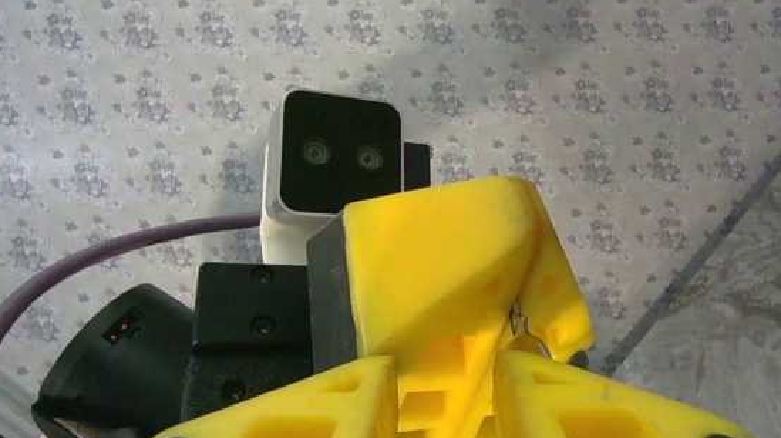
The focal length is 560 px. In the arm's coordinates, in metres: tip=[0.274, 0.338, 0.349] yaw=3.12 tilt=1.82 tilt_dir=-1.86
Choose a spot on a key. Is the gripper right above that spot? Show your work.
Key: at (521, 320)
Spot straight below the gripper: (449, 380)
Offset right in the picture ≈ 0.015 m
Offset up in the picture ≈ 0.009 m
Picture right, in the arm's axes = (cos(yaw), sin(yaw)) = (cos(3.12), sin(3.12)) = (-1.000, 0.022)
Picture up, in the arm's axes = (-sin(yaw), cos(yaw)) = (-0.022, -1.000)
Move = offset right × picture right + offset up × picture up = 0.015 × (-1.000, 0.022) + 0.009 × (-0.022, -1.000) = (-0.015, -0.009) m
New position = tip + move = (0.274, 0.338) + (-0.015, -0.009) = (0.259, 0.329) m
Length of the move = √((-0.015)² + (-0.009)²) = 0.017 m
Lined up (within 0.02 m)? 0.017 < 0.02, so yes
